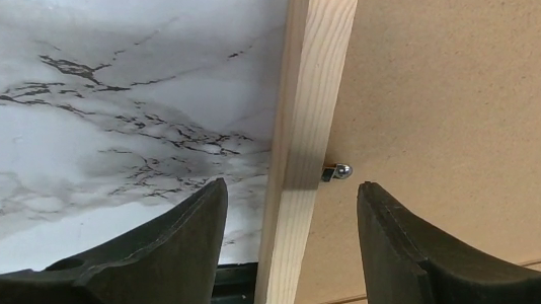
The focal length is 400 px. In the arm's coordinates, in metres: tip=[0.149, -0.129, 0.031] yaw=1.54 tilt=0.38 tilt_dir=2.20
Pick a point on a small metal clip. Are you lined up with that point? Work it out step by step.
Small metal clip: pixel (339, 171)
Where the gripper would land: (293, 189)
Offset right in the image ~ 0.023 m
Offset up in the image ~ -0.007 m, ignoring height (the point only appears above the landing spot because of the viewpoint)
Image right, in the arm's axes = (cos(yaw), sin(yaw)) = (cos(1.54), sin(1.54)) = (0.031, 1.000)
Image up, in the arm's axes = (-sin(yaw), cos(yaw)) = (-1.000, 0.031)
Move = offset right * image right + offset up * image up = 0.023 * (0.031, 1.000) + (-0.007) * (-1.000, 0.031) = (0.008, 0.023) m
Target = tip + move = (0.149, -0.129) + (0.008, 0.023) = (0.157, -0.106) m
Distance to move = sqrt(0.008**2 + 0.023**2) = 0.024 m
Lined up (within 0.02 m)? 0.024 >= 0.02, so no
